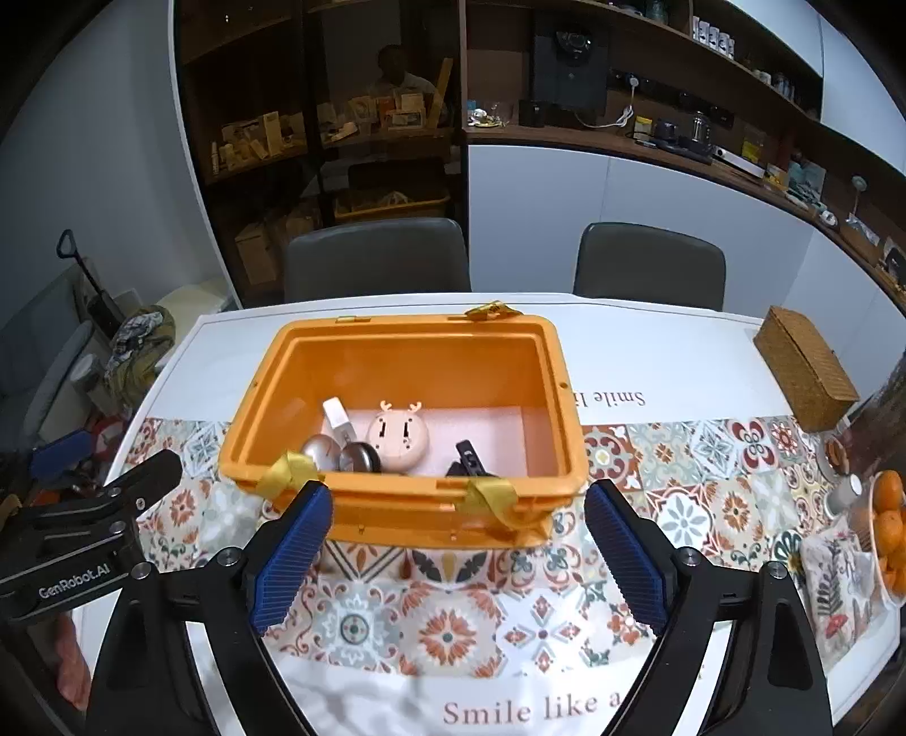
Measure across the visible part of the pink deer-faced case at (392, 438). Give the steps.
Real span ~ 7.0 cm
Edges: (366, 438), (429, 438)
Span in pixels = 429 - 366 = 63 px
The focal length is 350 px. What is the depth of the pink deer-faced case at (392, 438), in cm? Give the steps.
Distance = focal length * real span / span in pixels = 350 * 7.0 / 63 = 38.9 cm
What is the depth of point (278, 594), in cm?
7.4
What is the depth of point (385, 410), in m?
0.397
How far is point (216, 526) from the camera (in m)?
0.335
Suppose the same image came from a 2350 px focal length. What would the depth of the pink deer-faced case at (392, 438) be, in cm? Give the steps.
Distance = focal length * real span / span in pixels = 2350 * 7.0 / 63 = 261.1 cm
